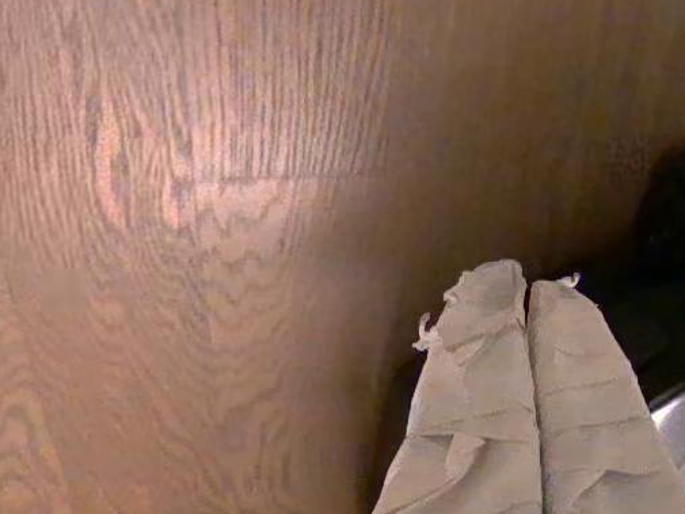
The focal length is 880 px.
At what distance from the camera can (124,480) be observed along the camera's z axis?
762 mm

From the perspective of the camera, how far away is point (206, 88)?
0.551m

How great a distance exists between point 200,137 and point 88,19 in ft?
0.311

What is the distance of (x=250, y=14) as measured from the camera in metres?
0.526

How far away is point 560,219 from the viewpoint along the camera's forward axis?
0.659 m

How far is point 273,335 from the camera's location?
68.5cm

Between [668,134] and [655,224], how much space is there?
0.068m

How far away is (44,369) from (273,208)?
0.217 metres

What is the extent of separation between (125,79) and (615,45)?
1.014 ft

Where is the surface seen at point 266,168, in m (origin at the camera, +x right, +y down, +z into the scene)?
(-0.048, -0.057, 0.594)

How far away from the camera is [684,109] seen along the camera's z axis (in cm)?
61.8

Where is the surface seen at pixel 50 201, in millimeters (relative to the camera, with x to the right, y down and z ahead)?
(-183, -34, 583)

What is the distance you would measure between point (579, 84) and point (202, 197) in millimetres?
263

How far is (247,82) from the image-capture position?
0.553 meters

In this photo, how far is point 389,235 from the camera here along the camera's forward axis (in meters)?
0.644

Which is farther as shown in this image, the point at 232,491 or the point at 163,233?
the point at 232,491

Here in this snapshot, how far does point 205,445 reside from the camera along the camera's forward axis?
0.749m

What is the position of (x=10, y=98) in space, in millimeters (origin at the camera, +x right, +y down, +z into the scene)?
(-189, -90, 537)

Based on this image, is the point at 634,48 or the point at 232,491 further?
the point at 232,491

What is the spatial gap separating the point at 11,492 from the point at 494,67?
52.2 centimetres
